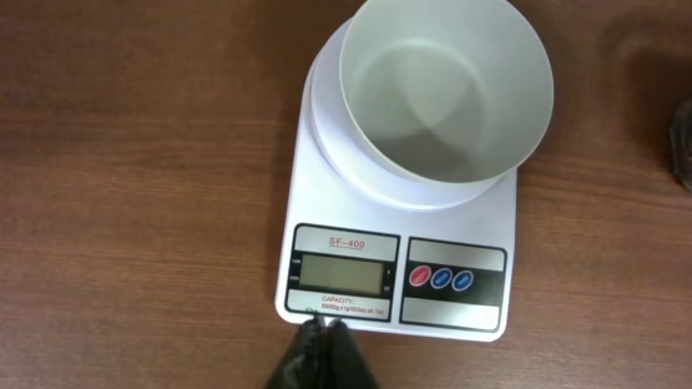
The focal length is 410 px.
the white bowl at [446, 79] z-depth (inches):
10.4
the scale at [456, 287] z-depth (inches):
10.5
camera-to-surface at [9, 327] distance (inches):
9.3
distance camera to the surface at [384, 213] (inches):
10.3
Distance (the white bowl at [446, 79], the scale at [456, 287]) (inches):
5.3
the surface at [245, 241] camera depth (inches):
10.5
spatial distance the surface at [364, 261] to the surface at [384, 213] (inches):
1.3
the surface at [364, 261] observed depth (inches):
10.2
